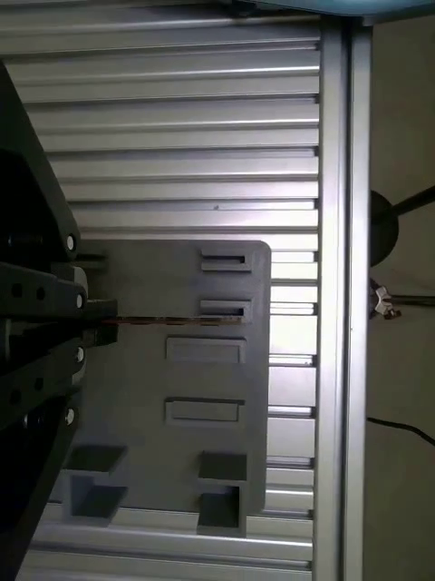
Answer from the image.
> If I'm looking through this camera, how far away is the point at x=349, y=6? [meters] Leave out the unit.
0.226
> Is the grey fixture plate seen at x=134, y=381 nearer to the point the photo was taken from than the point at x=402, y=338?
yes
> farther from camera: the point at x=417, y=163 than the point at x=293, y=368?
yes
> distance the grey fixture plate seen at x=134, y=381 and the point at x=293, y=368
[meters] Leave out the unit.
0.122
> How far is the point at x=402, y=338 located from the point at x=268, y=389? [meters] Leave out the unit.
0.947
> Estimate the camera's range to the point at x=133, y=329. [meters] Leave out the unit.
0.274
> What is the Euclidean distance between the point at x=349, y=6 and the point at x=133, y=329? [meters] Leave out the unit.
0.262
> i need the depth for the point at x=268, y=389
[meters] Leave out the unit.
0.272
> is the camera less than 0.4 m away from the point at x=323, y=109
yes
